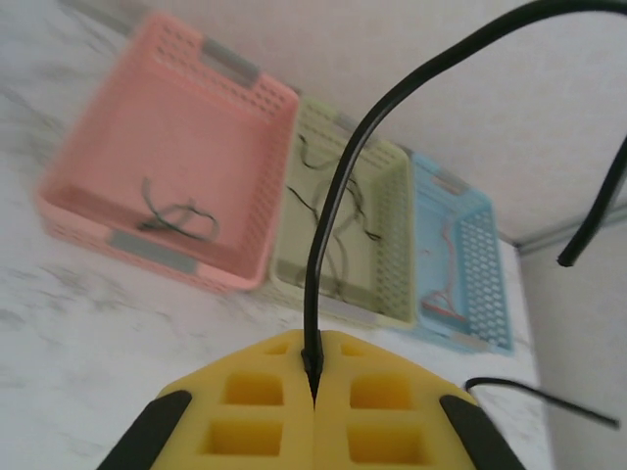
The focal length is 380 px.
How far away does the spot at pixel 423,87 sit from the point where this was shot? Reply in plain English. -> The distance between the lens and the spot at pixel 423,87 is 56.6 centimetres.
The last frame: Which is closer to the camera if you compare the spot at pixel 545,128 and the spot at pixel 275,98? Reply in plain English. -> Of the spot at pixel 545,128 and the spot at pixel 275,98, the lower depth value goes to the spot at pixel 275,98.
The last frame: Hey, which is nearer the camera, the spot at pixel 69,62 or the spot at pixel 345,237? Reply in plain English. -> Between the spot at pixel 345,237 and the spot at pixel 69,62, the nearer to the camera turns out to be the spot at pixel 69,62.
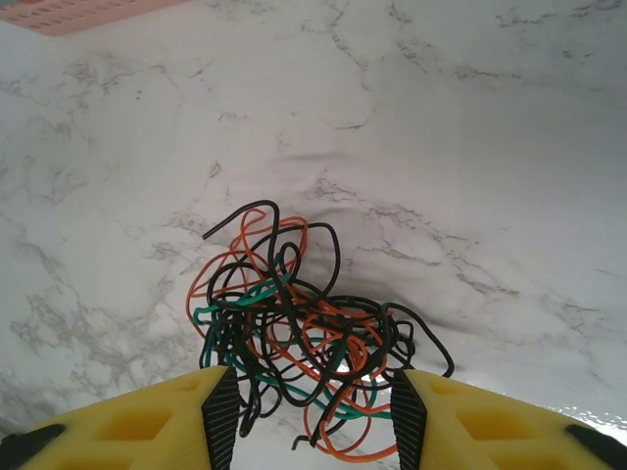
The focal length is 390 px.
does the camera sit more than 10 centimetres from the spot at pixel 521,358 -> yep
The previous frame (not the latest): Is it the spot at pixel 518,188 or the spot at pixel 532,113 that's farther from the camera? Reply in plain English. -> Between the spot at pixel 518,188 and the spot at pixel 532,113, the greater distance from the camera belongs to the spot at pixel 518,188.
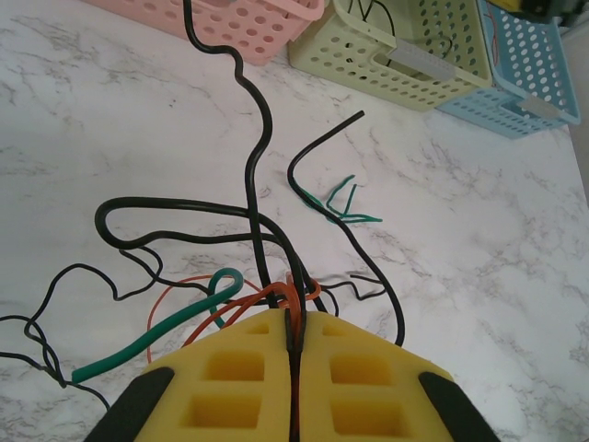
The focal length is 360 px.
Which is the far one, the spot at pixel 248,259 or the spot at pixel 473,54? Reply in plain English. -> Checking the spot at pixel 248,259 against the spot at pixel 473,54, the farther from the camera turns out to be the spot at pixel 473,54.
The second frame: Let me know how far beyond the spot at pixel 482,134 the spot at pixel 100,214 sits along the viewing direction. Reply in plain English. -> The difference in camera distance, the spot at pixel 100,214 minus the spot at pixel 482,134, is 14.6 centimetres.
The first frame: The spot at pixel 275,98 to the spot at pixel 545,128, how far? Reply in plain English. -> A string stretched from the spot at pixel 275,98 to the spot at pixel 545,128 would measure 43.3 centimetres.
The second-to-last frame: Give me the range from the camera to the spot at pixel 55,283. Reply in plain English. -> Relative to the camera, the spot at pixel 55,283 sits at a depth of 37.6 centimetres.
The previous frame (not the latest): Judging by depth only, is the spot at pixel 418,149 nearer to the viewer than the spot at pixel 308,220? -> yep
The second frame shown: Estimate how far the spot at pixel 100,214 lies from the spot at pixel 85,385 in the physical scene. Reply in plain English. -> The direct distance between the spot at pixel 85,385 and the spot at pixel 100,214 works out to 16.7 centimetres.
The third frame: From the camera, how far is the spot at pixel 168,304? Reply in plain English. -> The depth at the spot at pixel 168,304 is 24.0 centimetres.
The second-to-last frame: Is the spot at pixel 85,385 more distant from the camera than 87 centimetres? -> nope
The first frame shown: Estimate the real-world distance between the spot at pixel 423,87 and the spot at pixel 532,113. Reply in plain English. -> A straight line from the spot at pixel 423,87 to the spot at pixel 532,113 would be 17.9 centimetres long.
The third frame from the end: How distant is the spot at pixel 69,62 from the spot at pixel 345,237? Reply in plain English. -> As the crow flies, the spot at pixel 345,237 to the spot at pixel 69,62 is 42.4 centimetres.
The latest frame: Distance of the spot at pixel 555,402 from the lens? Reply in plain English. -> The distance between the lens and the spot at pixel 555,402 is 44.1 centimetres.
